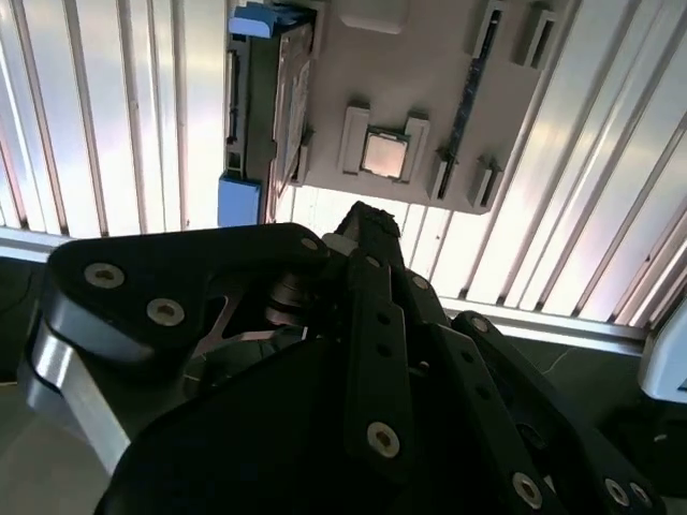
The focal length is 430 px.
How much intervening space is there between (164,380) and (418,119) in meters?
0.292

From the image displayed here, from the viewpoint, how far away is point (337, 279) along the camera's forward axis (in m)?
0.118

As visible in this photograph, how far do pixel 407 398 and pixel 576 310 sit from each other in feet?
1.407

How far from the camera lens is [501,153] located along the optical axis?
1.128 feet

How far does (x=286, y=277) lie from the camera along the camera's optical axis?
11.0 cm

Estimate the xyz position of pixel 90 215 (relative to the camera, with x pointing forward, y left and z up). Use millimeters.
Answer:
(403, 240, 38)

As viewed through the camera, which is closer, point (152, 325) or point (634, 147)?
point (152, 325)

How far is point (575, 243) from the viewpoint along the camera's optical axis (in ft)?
1.284

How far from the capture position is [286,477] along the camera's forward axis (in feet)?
0.204

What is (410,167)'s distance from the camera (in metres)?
0.345

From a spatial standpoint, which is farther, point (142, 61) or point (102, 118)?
point (102, 118)

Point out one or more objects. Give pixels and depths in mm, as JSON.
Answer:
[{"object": "processor chip", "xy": [383, 153], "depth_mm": 340}, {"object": "memory stick", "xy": [473, 81], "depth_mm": 304}]

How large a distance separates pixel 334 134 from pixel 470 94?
0.107 meters

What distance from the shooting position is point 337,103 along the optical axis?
32.8cm

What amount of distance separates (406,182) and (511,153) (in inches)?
3.58

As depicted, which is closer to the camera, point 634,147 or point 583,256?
point 634,147

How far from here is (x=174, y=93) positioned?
340mm

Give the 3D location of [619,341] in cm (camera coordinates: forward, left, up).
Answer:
(44.9, -29.7, -9.3)
